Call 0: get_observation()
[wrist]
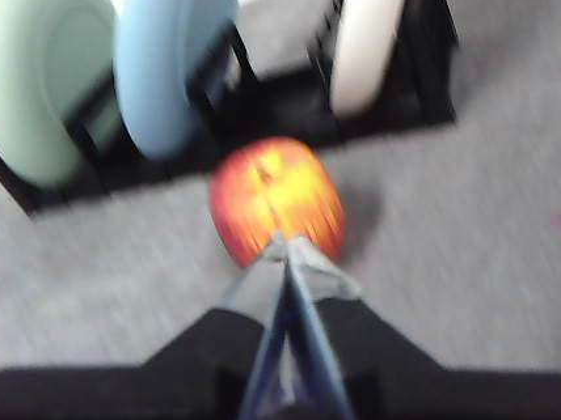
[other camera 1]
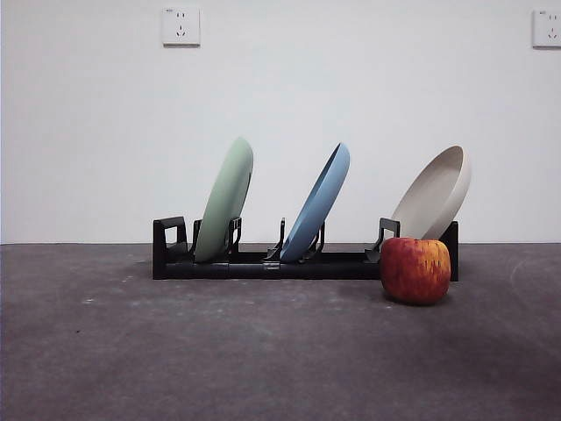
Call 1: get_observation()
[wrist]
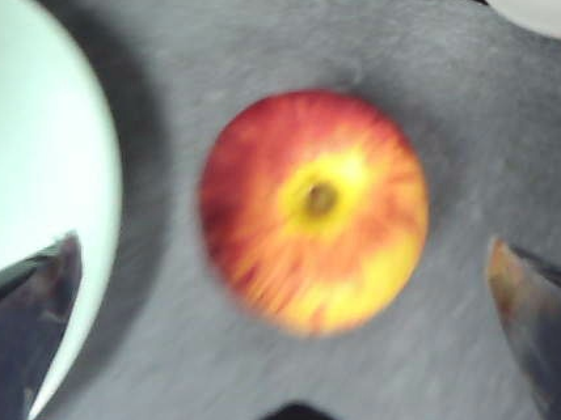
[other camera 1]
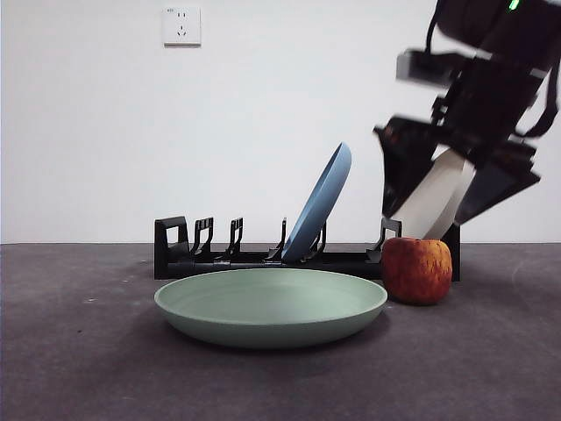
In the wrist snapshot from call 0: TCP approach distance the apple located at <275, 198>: 5.9 inches
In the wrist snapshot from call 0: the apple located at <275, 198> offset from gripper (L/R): 0.2 inches to the left
